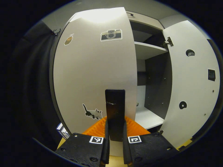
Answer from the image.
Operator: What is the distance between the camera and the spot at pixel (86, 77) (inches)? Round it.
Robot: 7 inches.
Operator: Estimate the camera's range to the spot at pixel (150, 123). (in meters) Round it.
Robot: 0.31 meters.
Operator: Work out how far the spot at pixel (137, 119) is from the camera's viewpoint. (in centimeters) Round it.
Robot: 38 centimeters.
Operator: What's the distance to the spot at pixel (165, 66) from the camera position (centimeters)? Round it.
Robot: 30 centimeters.
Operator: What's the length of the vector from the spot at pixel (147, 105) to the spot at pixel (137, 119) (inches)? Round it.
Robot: 7 inches.
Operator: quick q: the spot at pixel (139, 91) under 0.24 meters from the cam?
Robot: No.
